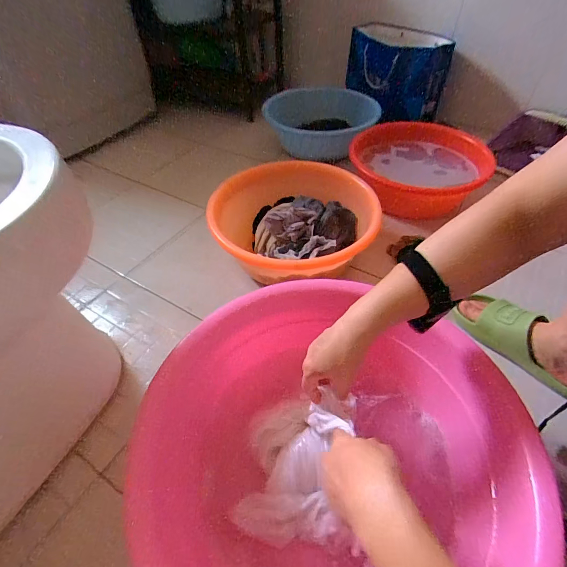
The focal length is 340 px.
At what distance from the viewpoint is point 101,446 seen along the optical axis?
545mm

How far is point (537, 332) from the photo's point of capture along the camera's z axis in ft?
1.89

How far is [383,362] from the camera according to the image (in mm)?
536

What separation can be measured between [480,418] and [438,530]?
0.15m

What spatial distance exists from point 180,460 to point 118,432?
153 mm

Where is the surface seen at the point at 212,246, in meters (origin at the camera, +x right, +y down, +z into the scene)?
(-0.177, -0.093, 0.850)

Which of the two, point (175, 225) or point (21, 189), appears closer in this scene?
point (21, 189)

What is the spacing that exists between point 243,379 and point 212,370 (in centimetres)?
5.4

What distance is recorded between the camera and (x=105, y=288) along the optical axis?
772 mm

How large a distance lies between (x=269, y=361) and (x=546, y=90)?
116.4 cm

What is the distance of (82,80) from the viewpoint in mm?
921

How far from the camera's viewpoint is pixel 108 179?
122.9cm

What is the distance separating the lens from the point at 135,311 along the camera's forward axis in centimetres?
73.0

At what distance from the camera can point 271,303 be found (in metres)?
0.53

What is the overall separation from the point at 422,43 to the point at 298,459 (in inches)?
54.65

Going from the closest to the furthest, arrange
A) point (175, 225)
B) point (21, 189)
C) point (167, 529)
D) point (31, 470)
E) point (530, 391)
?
point (21, 189) → point (167, 529) → point (31, 470) → point (530, 391) → point (175, 225)

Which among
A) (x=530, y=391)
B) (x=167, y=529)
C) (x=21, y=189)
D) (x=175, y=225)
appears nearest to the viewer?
(x=21, y=189)

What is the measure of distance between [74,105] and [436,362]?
120.8cm

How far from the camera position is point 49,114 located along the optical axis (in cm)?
108.1

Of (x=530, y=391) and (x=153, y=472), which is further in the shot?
(x=530, y=391)

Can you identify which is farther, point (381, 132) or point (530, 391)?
point (381, 132)

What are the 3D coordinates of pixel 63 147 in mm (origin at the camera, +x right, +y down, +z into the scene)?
(-748, -462, 1156)

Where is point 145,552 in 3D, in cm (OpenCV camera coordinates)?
(-17.0, 33.2, 42.0)
